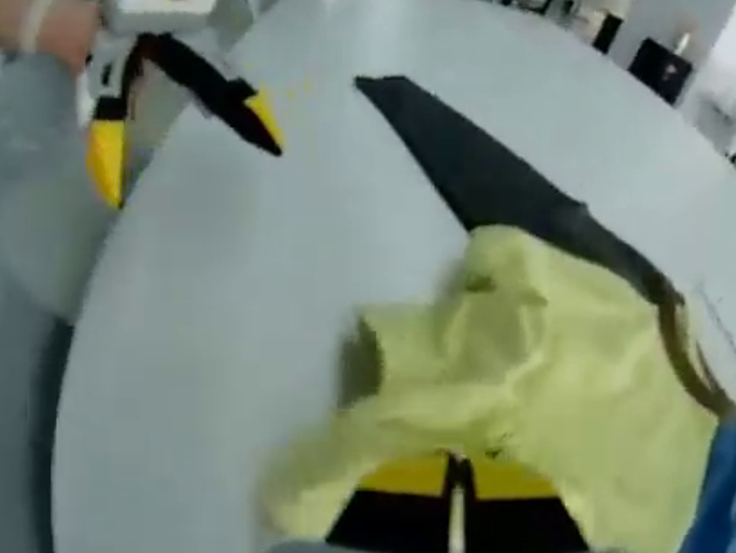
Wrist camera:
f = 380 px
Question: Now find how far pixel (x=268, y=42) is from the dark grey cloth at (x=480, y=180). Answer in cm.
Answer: 49.1 cm

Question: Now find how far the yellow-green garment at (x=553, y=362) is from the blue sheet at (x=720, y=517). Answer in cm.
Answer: 18.8 cm

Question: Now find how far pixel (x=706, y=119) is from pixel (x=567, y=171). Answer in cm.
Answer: 270.7 cm

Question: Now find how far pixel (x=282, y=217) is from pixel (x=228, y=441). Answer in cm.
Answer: 17.2 cm

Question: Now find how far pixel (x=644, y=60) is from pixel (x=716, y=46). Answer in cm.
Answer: 57.6 cm

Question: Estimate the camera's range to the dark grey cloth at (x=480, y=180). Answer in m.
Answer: 0.354 m

